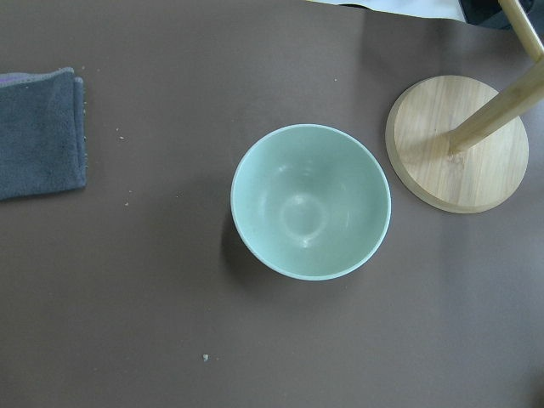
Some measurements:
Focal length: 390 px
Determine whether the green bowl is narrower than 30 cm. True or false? true
